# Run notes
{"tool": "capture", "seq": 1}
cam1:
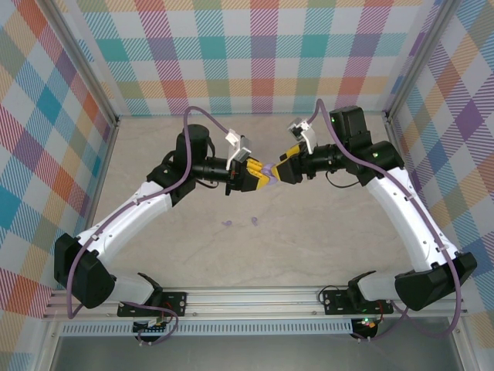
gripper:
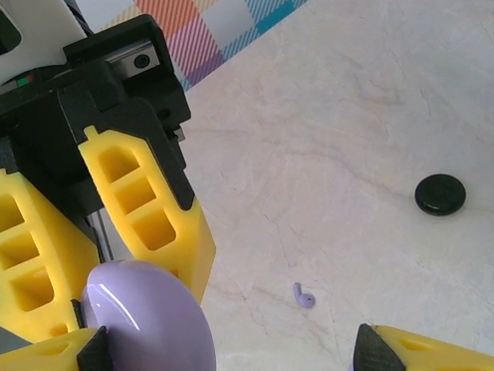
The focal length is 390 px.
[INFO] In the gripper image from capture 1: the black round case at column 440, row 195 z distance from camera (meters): 0.429
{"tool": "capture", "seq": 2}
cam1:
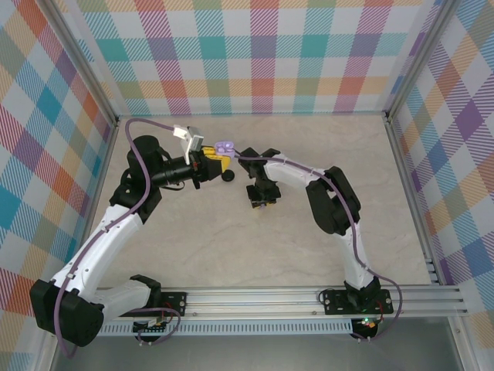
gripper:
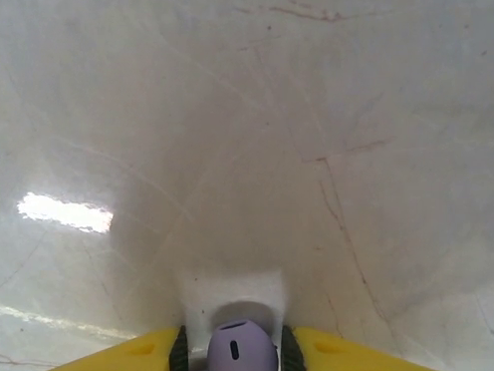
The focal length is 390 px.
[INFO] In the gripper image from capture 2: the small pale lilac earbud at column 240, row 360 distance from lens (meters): 0.083
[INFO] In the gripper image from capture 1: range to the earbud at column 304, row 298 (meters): 0.436
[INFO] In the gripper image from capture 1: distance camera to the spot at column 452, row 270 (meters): 0.400
